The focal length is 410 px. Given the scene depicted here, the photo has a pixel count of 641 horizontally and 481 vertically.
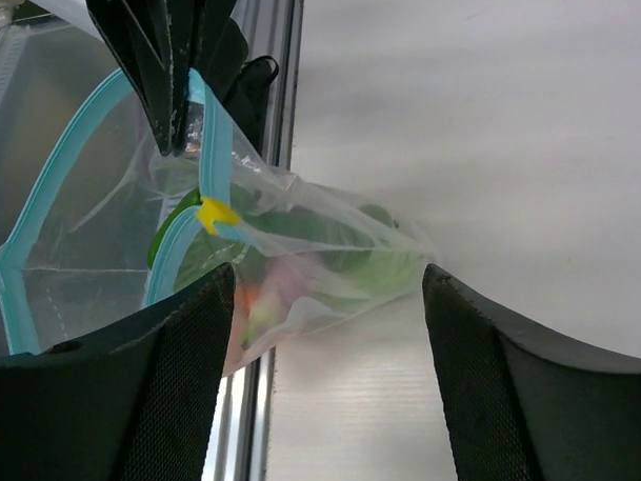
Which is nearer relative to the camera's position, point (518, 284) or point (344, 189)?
point (518, 284)

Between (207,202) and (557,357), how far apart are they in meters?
0.135

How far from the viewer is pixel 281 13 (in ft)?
1.835

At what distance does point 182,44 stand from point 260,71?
330 millimetres

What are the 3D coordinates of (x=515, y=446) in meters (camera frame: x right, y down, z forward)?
(0.038, 0.040, 0.078)

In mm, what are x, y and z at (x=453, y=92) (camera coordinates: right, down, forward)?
(145, -162, 446)

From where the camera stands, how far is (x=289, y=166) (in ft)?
1.528

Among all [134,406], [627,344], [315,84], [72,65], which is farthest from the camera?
[72,65]

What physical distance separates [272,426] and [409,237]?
21.2 centimetres

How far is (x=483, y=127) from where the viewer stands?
0.420 metres

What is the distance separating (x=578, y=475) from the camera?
0.195ft

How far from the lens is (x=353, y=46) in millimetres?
510

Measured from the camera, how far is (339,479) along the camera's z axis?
330 mm

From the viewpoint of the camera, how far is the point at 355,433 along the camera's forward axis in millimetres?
341

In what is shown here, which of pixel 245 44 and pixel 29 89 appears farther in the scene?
pixel 29 89

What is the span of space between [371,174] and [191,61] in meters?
0.270

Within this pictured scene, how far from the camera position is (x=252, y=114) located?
18.32 inches

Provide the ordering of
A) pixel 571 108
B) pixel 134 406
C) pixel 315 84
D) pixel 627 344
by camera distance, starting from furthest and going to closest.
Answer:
pixel 315 84, pixel 571 108, pixel 627 344, pixel 134 406

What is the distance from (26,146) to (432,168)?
541mm

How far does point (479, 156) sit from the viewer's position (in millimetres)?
409

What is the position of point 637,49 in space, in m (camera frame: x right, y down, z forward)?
(0.322, -0.193, 0.409)

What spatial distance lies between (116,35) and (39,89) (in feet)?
1.777

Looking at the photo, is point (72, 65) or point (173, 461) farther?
point (72, 65)
